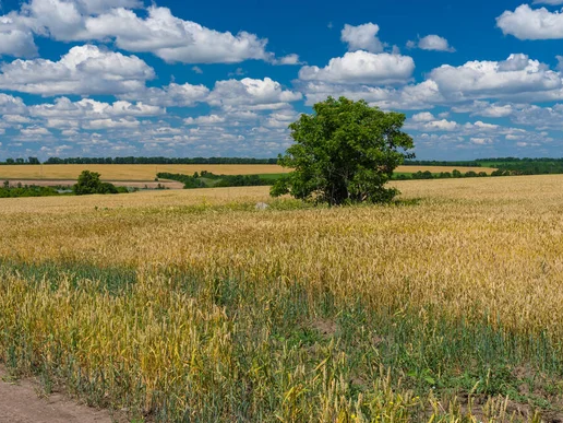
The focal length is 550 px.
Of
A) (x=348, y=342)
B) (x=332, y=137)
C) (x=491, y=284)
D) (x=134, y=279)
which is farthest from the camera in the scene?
(x=332, y=137)

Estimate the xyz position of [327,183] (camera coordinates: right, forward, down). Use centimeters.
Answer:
(263, 3115, -161)

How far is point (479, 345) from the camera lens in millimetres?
6279

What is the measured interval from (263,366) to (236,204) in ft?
107

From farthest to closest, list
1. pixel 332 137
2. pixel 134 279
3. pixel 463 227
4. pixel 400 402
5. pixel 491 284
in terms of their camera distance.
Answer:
pixel 332 137 > pixel 463 227 > pixel 134 279 > pixel 491 284 > pixel 400 402

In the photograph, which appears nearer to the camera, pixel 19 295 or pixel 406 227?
pixel 19 295

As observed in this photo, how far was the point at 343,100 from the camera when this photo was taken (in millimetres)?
31751

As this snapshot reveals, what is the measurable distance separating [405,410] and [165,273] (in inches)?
287

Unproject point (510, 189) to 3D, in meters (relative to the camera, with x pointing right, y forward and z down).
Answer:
(22.43, 54.27, -2.14)

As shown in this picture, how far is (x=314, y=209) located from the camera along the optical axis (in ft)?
91.3

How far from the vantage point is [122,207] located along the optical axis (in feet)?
139

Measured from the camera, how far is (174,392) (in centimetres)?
516

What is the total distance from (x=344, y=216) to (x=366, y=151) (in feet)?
27.3

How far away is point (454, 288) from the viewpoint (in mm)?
8535

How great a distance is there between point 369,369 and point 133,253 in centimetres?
876

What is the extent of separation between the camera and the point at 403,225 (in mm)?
18353

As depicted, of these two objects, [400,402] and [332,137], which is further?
[332,137]

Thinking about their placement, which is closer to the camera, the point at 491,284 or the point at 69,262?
the point at 491,284

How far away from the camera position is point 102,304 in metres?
7.70

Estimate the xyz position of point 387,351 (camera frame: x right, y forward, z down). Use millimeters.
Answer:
(1249, 6462, 1641)

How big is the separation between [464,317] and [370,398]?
2.65m

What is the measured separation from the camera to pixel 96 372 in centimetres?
566

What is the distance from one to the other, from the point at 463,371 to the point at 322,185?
25.3 m
